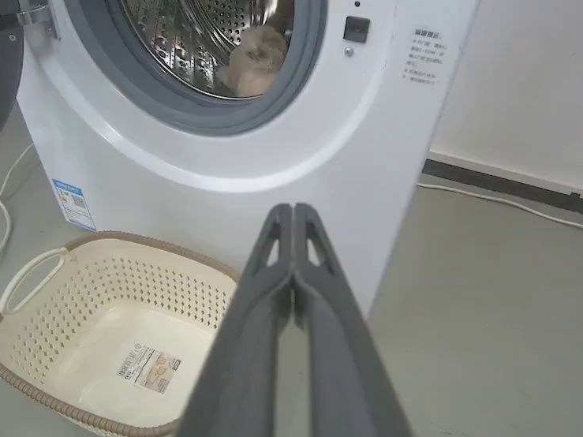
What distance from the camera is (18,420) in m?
0.531

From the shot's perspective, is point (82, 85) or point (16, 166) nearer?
point (82, 85)

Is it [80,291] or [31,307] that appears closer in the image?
[31,307]

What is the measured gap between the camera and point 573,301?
0.748 meters

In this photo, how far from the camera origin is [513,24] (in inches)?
29.18

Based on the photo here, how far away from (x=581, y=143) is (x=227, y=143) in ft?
2.606

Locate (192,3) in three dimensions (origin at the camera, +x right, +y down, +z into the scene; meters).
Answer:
(-0.213, -0.458, 0.783)

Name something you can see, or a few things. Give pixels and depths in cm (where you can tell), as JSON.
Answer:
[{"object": "white washing machine", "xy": [255, 173], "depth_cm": 51.6}, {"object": "cream perforated basket", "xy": [17, 291]}]

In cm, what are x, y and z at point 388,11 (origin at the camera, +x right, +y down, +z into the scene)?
(8.8, -18.8, 33.8)

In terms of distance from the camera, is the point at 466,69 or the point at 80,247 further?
the point at 466,69

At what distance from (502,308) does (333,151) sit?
51.3cm

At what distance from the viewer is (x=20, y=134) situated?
3.405ft

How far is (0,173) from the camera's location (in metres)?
0.908

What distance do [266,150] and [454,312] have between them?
477 millimetres

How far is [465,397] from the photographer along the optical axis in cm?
60.5

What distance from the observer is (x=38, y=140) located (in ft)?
2.049

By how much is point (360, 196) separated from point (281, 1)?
49.1cm

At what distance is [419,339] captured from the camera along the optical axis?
0.672m
